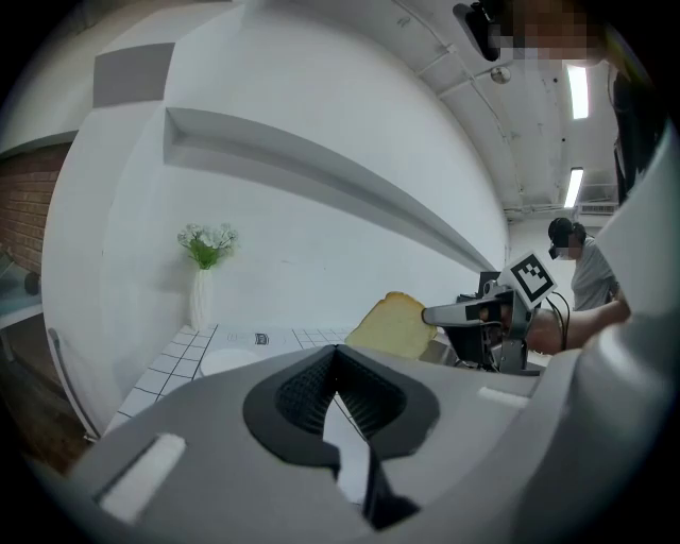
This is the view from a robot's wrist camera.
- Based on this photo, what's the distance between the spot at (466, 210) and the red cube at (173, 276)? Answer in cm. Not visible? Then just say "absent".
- absent
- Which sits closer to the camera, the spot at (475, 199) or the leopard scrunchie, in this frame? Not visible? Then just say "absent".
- absent
- Find which of the plate and the spot at (406, 313) lies farther from the camera. Not visible? Then just say "absent".
- The plate sits farther back.
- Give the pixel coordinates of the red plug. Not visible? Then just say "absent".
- absent
- Depth of the spot at (256, 309) from the viewer? Answer in cm.
- It's roughly 58.4 cm from the lens.
- The bread and the spot at (304, 340): which one is nearer to the camera? Not visible? Then just say "absent".
- The bread is closest.
